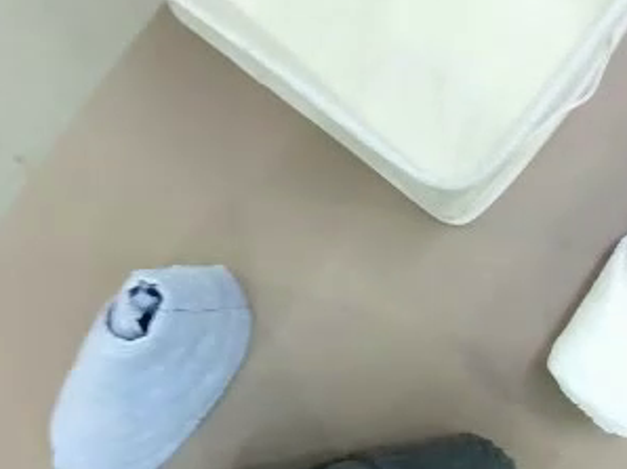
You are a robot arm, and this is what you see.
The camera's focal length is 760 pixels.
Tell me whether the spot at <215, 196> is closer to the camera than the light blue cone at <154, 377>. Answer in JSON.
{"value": false}

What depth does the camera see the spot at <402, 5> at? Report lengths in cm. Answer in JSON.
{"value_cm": 51.9}

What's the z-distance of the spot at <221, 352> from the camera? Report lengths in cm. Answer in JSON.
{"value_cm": 47.4}

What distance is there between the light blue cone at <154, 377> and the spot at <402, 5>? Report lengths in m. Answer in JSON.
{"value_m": 0.305}

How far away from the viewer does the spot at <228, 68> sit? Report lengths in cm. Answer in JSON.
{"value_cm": 54.7}

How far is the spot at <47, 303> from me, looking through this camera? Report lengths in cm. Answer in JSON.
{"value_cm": 56.2}

